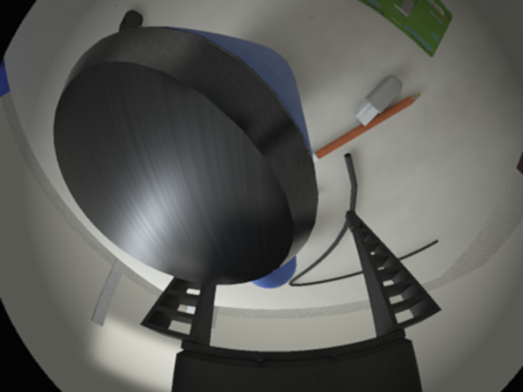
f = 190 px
Could you work out how far sideways the hand needs to shift to line up with the card at (x=398, y=9)? No need to be exact. Tell me briefly.
Maybe 0.08 m to the right.

Approach-axis distance from fingertips to the card at (x=398, y=9), please. No need to be exact. Tell me briefly.
Roughly 0.02 m.

Should the TCP slide left or right to align with the pen at (x=364, y=127)? Tell me briefly.
Right for the pen at (x=364, y=127).

Gripper tips nearest to the can at (x=189, y=152) or the key at (x=135, y=25)? Tell me briefly.
The can.

